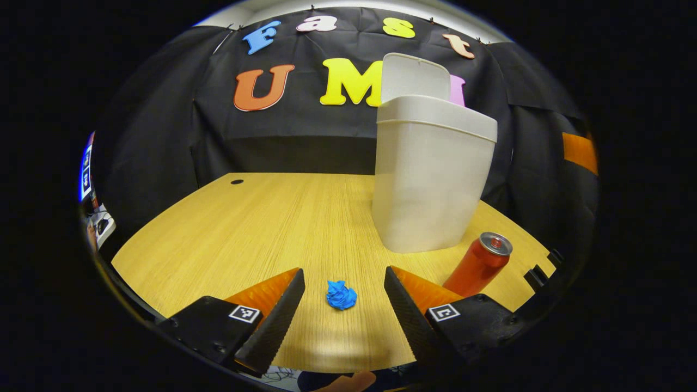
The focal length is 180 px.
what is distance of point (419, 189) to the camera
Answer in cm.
about 22.8 centimetres
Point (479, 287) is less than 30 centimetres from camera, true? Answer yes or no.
yes
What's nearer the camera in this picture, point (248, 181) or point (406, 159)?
point (406, 159)
